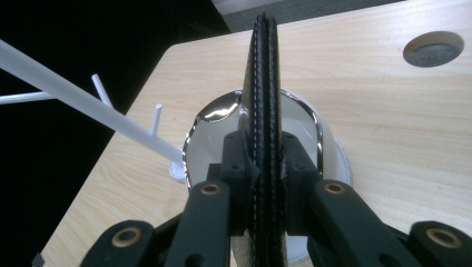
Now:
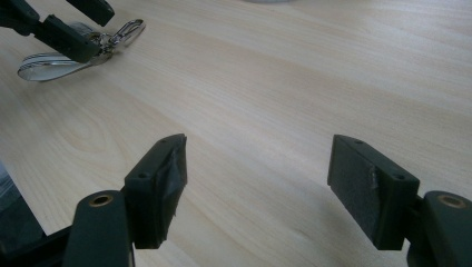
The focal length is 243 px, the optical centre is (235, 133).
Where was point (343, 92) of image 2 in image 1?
out of view
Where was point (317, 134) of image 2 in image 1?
out of view
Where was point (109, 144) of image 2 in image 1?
out of view
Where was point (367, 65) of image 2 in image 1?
out of view
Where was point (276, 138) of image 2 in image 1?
out of view
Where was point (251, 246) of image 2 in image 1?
out of view
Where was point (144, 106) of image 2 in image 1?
out of view
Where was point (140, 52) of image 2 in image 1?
out of view
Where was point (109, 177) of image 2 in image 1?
out of view
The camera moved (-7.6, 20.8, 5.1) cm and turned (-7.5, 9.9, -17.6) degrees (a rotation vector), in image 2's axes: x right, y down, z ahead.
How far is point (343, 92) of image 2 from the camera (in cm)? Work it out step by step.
Same point in image 1: out of view, so can't triangulate
Estimated depth ≈ 15.4 cm
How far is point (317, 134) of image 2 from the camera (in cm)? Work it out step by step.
Same point in image 1: out of view, so can't triangulate
Estimated depth ≈ 14.6 cm
